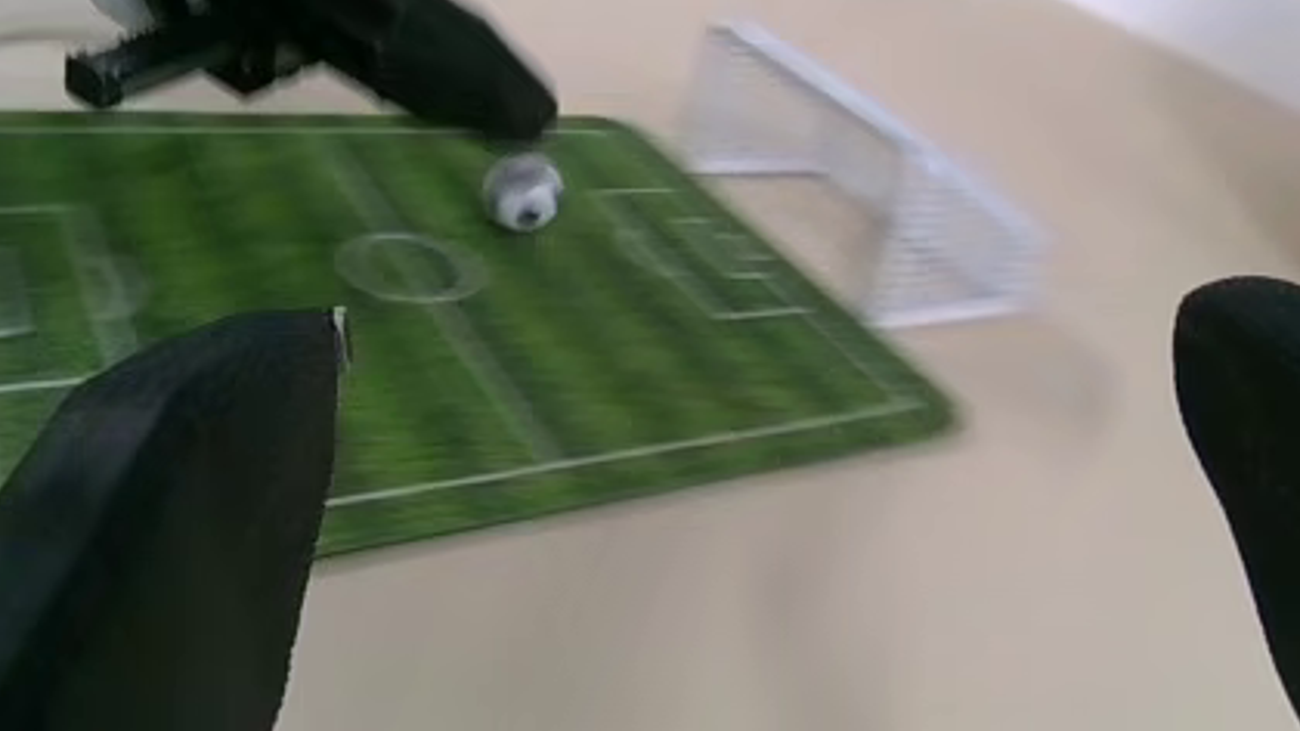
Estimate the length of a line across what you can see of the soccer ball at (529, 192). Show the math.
Physical span ≈ 2.4 cm
Edge pixels: (481, 192), (561, 192)
Apparent span = 561 − 481 = 80 px
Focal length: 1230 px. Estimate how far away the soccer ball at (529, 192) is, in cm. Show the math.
Distance from the camera = focal length × physical span / apparent span = 1230 × 2.4 / 80 = 36.9 cm
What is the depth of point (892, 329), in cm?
36.4
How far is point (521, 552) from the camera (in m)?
0.239
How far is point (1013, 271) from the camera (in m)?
0.421
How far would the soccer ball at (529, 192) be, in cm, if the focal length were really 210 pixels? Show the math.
Distance from the camera = focal length × physical span / apparent span = 210 × 2.4 / 80 = 6.3 cm
